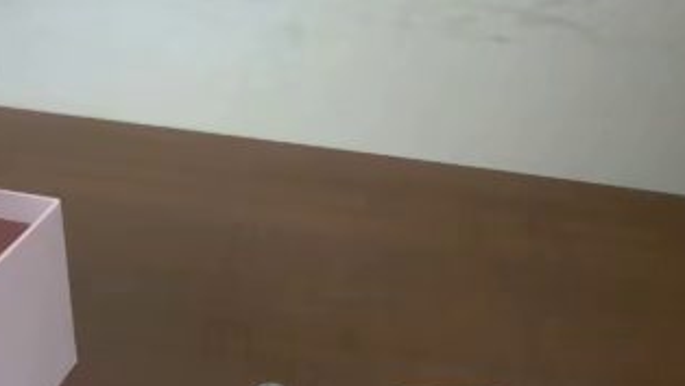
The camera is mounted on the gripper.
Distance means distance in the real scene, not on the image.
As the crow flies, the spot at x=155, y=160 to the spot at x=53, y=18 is 15.2 centimeters.
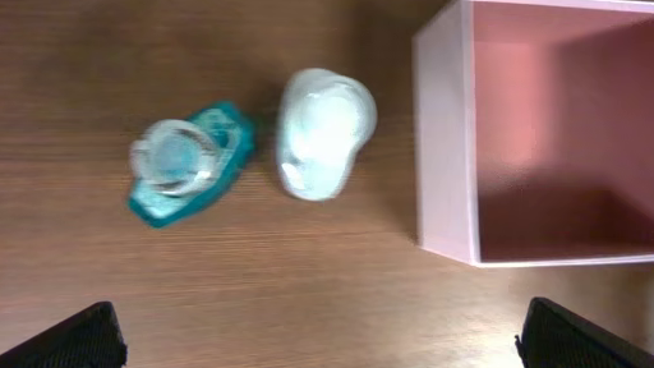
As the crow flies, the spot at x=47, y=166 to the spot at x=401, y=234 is 29.0 centimeters.
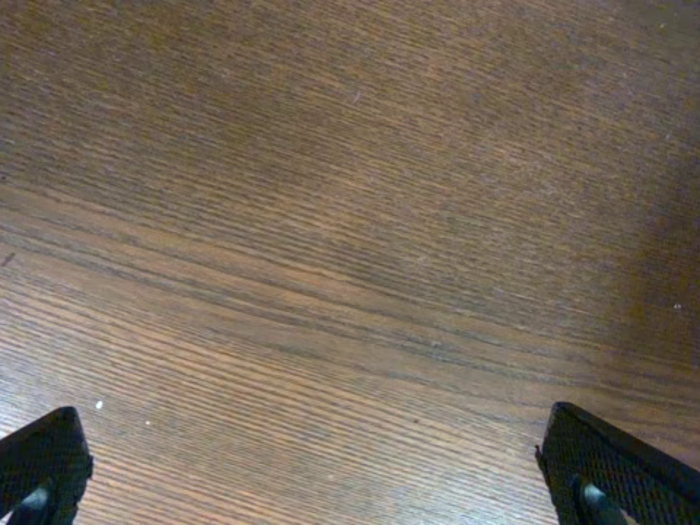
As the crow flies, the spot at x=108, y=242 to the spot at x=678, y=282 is 20.6 centimeters.
